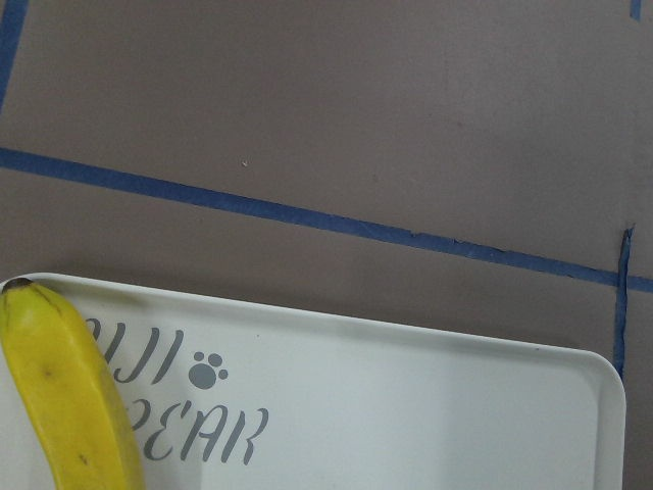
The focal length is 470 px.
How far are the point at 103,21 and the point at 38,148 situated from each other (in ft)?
0.25

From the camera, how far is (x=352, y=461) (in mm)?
265

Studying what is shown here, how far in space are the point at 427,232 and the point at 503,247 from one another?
5.6 cm

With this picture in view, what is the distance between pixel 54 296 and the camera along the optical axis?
8.27 inches

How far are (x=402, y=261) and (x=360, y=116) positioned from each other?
0.09 metres

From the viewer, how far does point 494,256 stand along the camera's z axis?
0.31m

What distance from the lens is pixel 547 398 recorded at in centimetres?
30.5

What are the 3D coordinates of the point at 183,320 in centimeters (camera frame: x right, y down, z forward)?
(-7.5, 3.8, 24.7)

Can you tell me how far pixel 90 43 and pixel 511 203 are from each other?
0.879 ft

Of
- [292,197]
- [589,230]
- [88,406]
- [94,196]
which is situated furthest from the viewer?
[589,230]

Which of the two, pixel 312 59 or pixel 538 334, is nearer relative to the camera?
pixel 312 59

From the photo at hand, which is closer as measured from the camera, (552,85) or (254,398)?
(254,398)

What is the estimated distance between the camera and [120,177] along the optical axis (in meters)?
0.25

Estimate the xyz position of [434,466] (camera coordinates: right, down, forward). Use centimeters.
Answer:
(6.3, 12.8, 27.9)

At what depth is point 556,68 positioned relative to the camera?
337 millimetres

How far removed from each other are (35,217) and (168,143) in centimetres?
7.5

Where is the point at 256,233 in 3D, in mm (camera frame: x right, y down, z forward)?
(-39, -8, 265)

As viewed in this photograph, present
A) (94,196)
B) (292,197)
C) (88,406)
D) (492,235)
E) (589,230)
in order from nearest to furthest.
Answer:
1. (88,406)
2. (94,196)
3. (292,197)
4. (492,235)
5. (589,230)

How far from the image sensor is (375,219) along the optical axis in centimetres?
28.6

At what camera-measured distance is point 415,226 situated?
0.29m

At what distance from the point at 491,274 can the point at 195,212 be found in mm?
187

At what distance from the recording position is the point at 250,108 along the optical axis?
0.27 m

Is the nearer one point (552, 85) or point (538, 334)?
point (538, 334)
